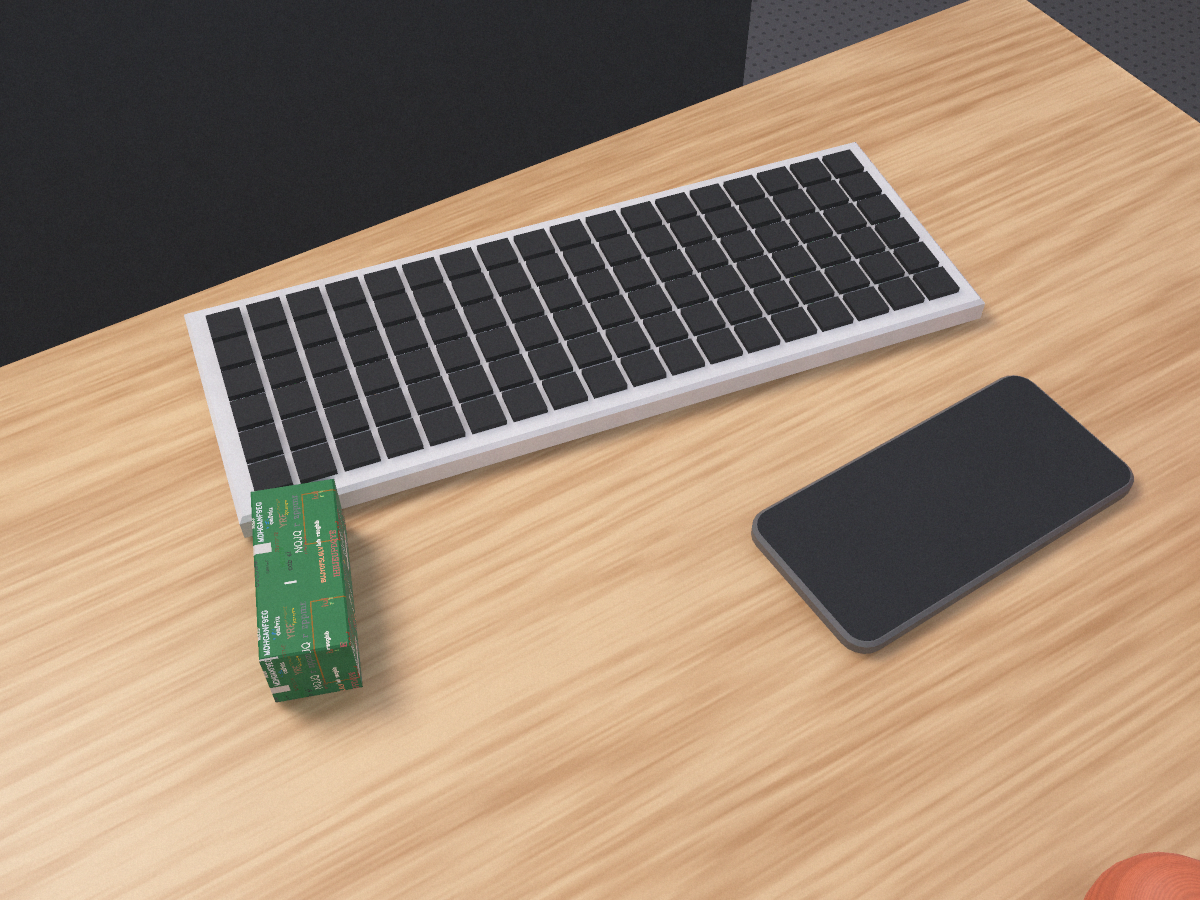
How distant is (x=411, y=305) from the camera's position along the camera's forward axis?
616 millimetres

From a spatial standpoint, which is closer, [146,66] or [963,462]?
[963,462]

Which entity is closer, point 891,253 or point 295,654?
point 295,654

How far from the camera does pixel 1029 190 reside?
0.694m

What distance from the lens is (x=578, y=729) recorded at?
499mm

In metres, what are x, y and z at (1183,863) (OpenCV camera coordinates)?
(0.185, 0.131, 0.416)

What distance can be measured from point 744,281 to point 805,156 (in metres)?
0.102

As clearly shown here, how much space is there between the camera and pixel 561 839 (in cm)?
47.2

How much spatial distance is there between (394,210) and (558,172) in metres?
0.366

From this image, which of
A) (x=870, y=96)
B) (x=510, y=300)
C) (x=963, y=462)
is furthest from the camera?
(x=870, y=96)

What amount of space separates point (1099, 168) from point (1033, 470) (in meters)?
0.228

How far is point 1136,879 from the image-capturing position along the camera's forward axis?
413 millimetres

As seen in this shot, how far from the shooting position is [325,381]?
58.6cm

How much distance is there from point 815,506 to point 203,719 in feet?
0.857

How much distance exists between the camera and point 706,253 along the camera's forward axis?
63.8 centimetres

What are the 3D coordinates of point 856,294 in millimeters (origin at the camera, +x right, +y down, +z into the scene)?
(122, -74, 621)

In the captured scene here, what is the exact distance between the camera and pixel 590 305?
0.620m
